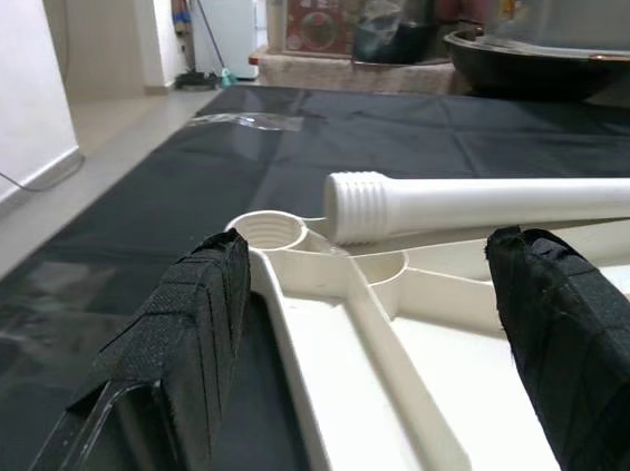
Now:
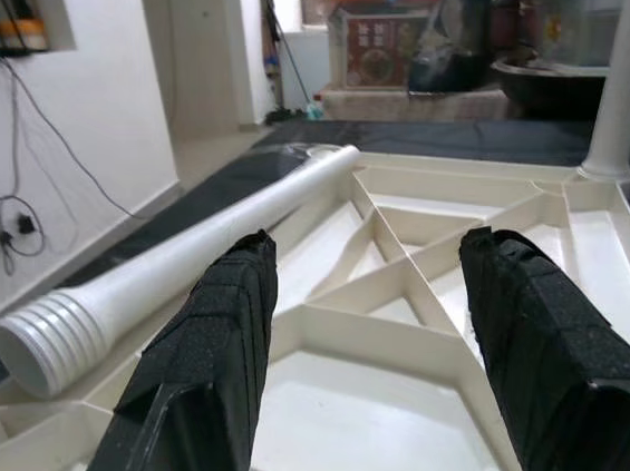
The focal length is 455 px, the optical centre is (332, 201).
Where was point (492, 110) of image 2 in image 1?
[435, 85]
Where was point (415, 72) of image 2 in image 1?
[360, 40]
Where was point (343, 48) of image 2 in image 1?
[283, 7]
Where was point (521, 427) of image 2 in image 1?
on the gripper
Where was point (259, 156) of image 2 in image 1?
[208, 126]
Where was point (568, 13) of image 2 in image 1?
out of view
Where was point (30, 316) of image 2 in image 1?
moved
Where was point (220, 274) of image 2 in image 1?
on the gripper
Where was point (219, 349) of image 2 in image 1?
on the gripper
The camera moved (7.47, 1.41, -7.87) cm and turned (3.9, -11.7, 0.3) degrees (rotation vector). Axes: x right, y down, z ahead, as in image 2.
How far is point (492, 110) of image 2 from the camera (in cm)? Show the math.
Same point in image 1: (435, 85)
Lens distortion: small
Corrected for the turn = (435, 85) rotated by (-3.9, 11.7, -0.3) degrees = (536, 110)
Shift in x = 536 - 492 = 44 px
Pixels from centre = 536 - 332 = 204 px
Depth = (focal length * move right - pixels from centre * move ahead) / shift = (455 * 7.47 - 204 * (-7.87)) / 44 = (3398.85 - (-1605.48)) / 44 = 5004.33 / 44 = 113.7 cm
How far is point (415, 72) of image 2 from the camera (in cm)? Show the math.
Same point in image 1: (360, 40)
Lens distortion: small
Corrected for the turn = (360, 40) rotated by (-3.9, 11.7, -0.3) degrees = (453, 69)
Shift in x = 453 - 415 = 38 px
Pixels from centre = 453 - 332 = 121 px
Depth = (focal length * move right - pixels from centre * move ahead) / shift = (455 * 7.47 - 121 * (-7.87)) / 38 = (3398.85 - (-952.27)) / 38 = 4351.12 / 38 = 114.5 cm
